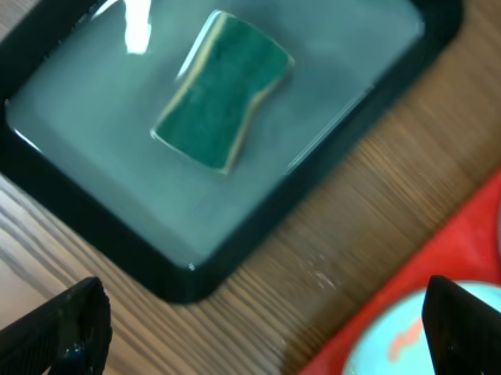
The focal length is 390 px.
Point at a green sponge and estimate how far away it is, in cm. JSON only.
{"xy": [240, 63], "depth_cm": 23.7}
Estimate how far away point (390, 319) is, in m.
0.303
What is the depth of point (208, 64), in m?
0.238
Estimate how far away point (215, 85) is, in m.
0.238
